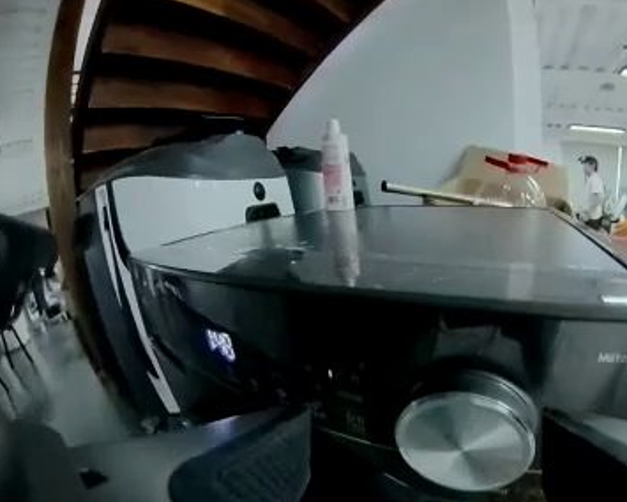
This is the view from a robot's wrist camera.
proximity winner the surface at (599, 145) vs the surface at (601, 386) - The surface at (601, 386).
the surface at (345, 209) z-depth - 65.6 centimeters.
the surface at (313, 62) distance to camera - 167.0 centimeters.
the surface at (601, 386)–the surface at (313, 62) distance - 207.2 centimeters.
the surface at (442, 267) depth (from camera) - 13.8 centimeters.
